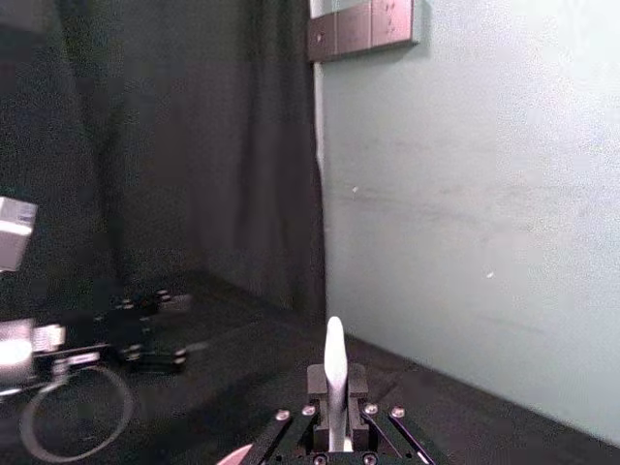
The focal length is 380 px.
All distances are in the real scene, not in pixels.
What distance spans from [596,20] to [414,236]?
1.493ft

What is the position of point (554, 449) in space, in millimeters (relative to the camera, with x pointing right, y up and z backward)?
(242, -215, -374)

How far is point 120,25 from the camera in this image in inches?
27.23

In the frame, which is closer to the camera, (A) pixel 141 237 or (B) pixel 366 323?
(A) pixel 141 237

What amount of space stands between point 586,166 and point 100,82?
0.84 metres

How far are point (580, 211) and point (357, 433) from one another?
642 mm

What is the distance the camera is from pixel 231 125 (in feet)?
2.78

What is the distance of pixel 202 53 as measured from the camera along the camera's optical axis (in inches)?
30.69

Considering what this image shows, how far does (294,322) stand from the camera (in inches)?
25.23

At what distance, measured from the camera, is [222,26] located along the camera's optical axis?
784mm

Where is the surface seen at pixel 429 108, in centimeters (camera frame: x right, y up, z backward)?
(23.3, 24.1, -73.6)

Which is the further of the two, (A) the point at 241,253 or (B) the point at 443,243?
(A) the point at 241,253

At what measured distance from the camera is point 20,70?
629 millimetres

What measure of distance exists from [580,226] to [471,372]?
1.200 ft

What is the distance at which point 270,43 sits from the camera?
837 mm

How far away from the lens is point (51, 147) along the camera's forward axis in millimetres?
678

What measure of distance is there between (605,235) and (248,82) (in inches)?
28.79

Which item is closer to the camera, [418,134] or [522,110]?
[522,110]

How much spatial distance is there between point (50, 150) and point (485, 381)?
3.095 feet

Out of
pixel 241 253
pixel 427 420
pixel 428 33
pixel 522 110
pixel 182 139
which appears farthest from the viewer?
pixel 241 253

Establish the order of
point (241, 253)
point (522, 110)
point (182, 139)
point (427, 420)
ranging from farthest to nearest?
point (241, 253) → point (182, 139) → point (522, 110) → point (427, 420)

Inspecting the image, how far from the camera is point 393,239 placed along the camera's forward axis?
0.85 m

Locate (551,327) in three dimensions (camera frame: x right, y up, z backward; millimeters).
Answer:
(429, -168, -669)
